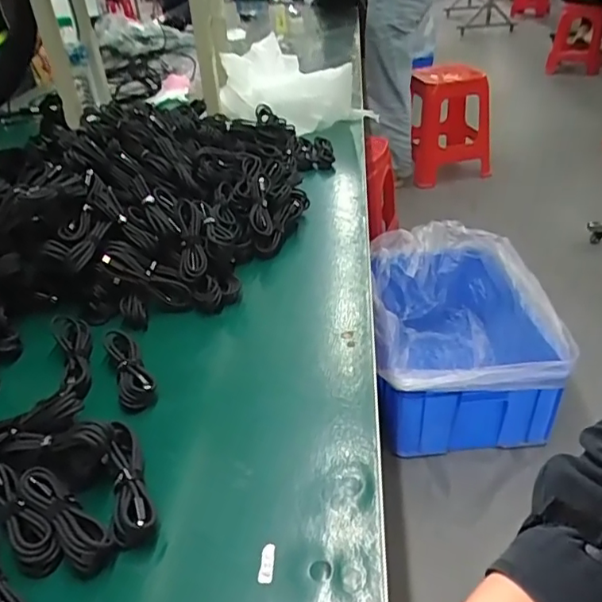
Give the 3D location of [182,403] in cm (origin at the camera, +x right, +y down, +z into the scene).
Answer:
(-11.7, 10.1, 54.3)

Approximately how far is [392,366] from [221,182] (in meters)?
0.664

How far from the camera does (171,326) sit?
657 mm

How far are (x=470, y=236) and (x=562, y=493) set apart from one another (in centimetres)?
139.9

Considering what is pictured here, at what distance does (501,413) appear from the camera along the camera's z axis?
129.6cm

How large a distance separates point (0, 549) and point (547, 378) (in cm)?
112.7

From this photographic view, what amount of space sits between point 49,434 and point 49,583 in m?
0.118

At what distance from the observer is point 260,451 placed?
495 mm

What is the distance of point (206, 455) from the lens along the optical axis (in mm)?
495

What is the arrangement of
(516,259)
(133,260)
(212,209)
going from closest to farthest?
1. (133,260)
2. (212,209)
3. (516,259)

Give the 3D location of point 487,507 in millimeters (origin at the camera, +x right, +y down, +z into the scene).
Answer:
(430, 478, 1279)

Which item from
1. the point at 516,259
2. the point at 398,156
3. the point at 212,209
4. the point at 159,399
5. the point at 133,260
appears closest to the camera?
the point at 159,399

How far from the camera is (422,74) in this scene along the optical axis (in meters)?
2.101

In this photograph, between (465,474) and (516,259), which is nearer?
(465,474)

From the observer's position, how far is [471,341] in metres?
1.687

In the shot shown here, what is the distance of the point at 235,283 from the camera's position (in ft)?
2.257

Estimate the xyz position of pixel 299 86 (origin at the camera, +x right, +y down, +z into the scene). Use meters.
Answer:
(-0.002, -0.414, 1.066)

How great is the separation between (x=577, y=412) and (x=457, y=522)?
2.379ft

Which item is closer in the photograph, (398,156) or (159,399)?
(159,399)

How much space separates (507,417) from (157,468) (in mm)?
1033

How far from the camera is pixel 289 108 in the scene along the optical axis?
1140mm

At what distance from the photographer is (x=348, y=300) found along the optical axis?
657 millimetres

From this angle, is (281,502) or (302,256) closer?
(281,502)
